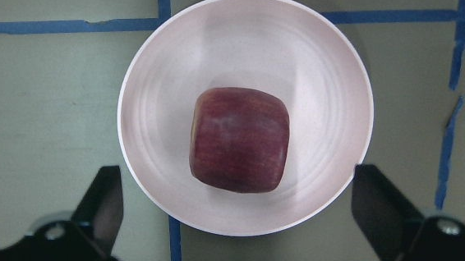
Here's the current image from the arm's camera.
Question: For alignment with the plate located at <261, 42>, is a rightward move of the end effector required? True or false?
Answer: true

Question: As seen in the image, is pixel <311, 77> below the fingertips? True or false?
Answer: false

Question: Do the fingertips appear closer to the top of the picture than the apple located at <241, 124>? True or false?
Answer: false

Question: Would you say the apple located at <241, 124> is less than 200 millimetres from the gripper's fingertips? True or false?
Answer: true

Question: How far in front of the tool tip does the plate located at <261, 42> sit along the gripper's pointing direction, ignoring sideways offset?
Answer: 6.1 inches

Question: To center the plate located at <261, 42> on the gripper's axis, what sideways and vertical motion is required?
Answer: 1.0 inches right; 1.5 inches up

